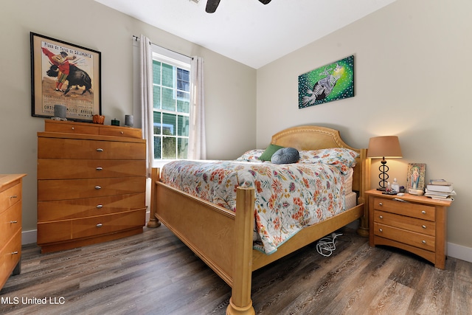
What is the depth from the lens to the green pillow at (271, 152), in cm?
294.3
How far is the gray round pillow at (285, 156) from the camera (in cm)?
245.4
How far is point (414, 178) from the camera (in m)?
2.045
